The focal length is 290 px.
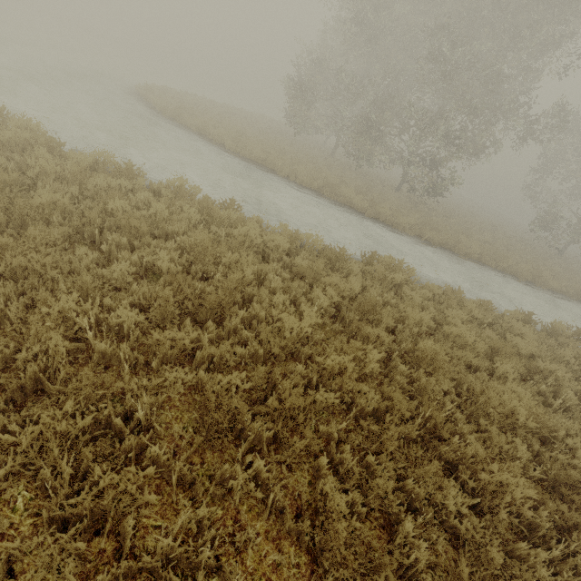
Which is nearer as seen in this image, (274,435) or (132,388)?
(132,388)

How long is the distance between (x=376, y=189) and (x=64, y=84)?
19011 millimetres

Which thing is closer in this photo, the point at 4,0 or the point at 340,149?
the point at 340,149

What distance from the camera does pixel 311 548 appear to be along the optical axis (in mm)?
2746

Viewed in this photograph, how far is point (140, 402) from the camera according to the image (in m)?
2.98

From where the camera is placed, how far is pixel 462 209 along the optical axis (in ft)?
103

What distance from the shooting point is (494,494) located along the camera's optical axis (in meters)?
3.57

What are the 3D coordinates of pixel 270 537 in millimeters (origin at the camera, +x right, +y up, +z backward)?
(-182, -2302, -2703)

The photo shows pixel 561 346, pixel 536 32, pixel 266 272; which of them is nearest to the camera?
pixel 266 272

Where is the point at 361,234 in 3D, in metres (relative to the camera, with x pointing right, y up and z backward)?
(2.97, 2.33, -12.10)

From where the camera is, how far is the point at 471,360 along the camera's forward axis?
19.7ft

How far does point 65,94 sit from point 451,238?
788 inches

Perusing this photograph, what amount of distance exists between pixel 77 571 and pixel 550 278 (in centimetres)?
2145

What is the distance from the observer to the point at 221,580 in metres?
2.33

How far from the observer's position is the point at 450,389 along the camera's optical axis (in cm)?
510

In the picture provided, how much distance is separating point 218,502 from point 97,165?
826cm

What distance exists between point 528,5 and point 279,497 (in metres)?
22.7

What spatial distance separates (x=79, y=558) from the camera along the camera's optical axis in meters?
2.06

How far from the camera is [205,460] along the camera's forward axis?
303cm

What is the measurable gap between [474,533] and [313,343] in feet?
10.1

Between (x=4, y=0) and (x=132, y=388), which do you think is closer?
(x=132, y=388)

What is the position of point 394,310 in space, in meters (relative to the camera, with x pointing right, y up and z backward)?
(2.32, -0.44, -6.50)

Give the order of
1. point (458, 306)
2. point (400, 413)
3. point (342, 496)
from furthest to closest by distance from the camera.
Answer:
point (458, 306) → point (400, 413) → point (342, 496)
